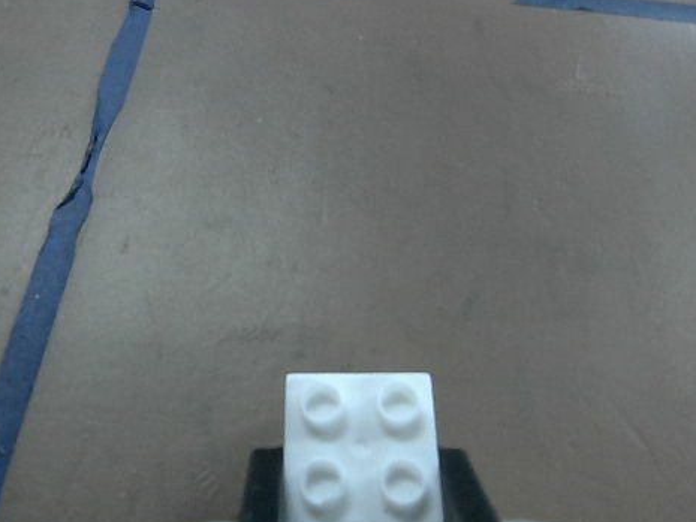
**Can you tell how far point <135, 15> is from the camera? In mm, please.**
239 millimeters

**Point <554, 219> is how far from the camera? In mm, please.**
212 millimeters

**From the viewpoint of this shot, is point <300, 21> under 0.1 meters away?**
nope

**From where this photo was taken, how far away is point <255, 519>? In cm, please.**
12.7 centimeters

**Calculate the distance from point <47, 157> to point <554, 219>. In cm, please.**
15.4 centimeters

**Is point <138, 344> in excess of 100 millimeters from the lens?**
yep

